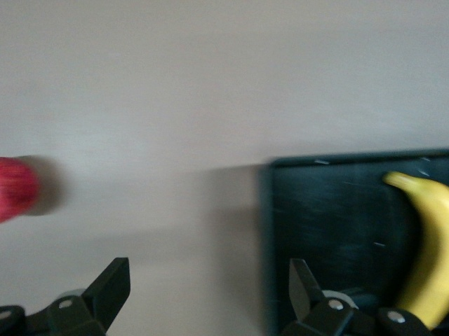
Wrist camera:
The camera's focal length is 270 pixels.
<question>If this photo were rotated 180 degrees, which side would the blurred red fruit at x=14, y=189 be on, left or right?</question>
<answer>right</answer>
<question>Suppose the photo fades out column by column, beginning on the left. Is the banana at x=429, y=245 gone before the middle of the picture?</question>
<answer>no</answer>
<question>Turned a quarter turn counterclockwise, would the blurred red fruit at x=14, y=189 sit above the banana at x=429, y=245 in the picture?</question>
<answer>no</answer>
<question>Suppose the image is mirrored top-to-bottom; is the banana at x=429, y=245 then positioned higher in it than the blurred red fruit at x=14, y=189?</question>
<answer>yes</answer>
